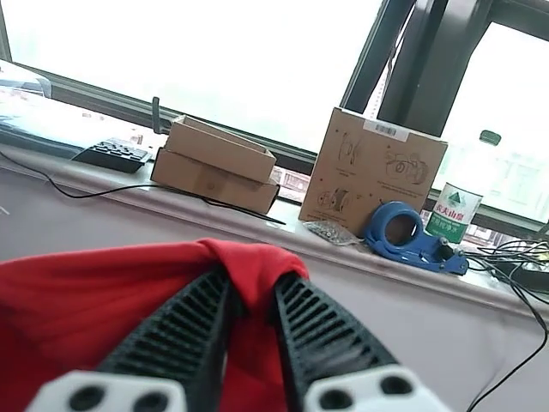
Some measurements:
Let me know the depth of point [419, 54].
Around 30.0 inches.
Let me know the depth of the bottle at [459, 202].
Around 26.1 inches.
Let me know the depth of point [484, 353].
Around 26.5 inches.
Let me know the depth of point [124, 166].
Around 25.8 inches.
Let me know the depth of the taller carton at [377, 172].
Around 25.9 inches.
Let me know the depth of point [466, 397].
Around 27.3 inches.
